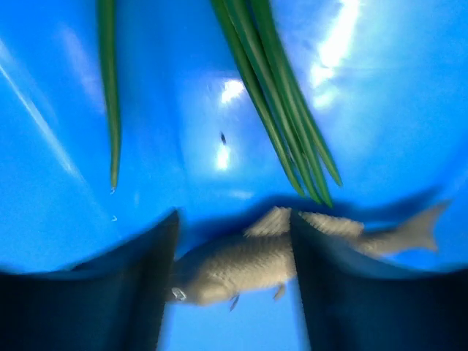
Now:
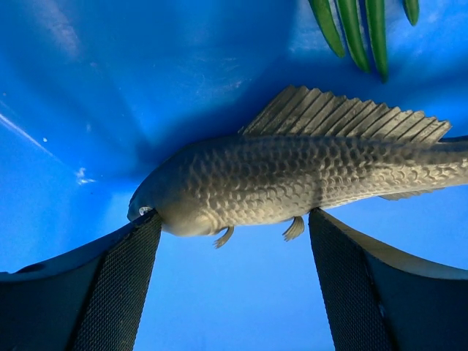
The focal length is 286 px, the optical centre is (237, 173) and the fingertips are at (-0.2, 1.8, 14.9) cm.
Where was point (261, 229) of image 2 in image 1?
[259, 295]
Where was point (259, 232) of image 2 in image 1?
[258, 297]
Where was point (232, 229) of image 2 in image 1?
[238, 297]
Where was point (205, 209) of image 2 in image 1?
[224, 285]
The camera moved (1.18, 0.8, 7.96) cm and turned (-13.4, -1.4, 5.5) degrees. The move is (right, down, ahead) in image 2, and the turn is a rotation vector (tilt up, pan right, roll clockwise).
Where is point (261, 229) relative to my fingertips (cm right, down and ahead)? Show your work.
Match in image 1: (259, 295)
Lens distortion: too large to triangulate
Estimated depth ≈ 15.1 cm
Right of the camera = (x - centre x) × depth / focal length = (261 - 237) × 15.1 / 286 = 1.3 cm
Down from the camera = (y - centre y) × depth / focal length = (229 - 173) × 15.1 / 286 = 3.0 cm
From the fingertips = (right, down, depth) - fingertips = (1.3, 3.0, 15.1) - (-0.2, 1.8, 14.9) = (1.5, 1.2, 0.2) cm
Between the fingers? yes
